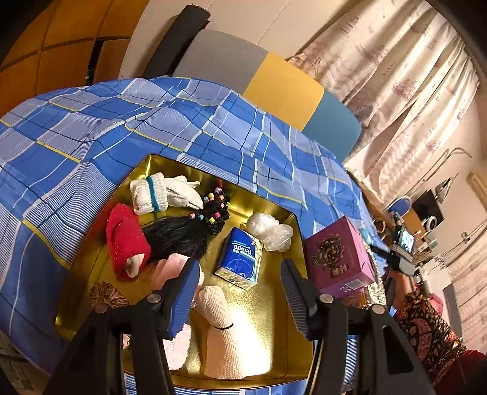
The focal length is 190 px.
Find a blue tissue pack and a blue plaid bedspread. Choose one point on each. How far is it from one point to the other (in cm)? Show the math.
Blue tissue pack: pixel (240, 258), depth ~ 23.9 cm
Blue plaid bedspread: pixel (91, 143), depth ~ 24.9 cm
Gap across the image ~ 33.4 cm
Depth gap = 24.9 - 23.9 = 1.0 cm
Distance = sqrt(gap across the image**2 + depth gap**2) = sqrt(33.4**2 + 1.0**2) = 33.4 cm
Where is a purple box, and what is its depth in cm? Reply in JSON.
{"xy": [338, 255], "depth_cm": 23.4}
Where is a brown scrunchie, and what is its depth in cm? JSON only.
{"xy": [105, 296], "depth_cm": 14.0}
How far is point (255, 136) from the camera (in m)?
0.597
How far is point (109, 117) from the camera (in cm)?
33.2
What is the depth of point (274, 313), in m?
0.244
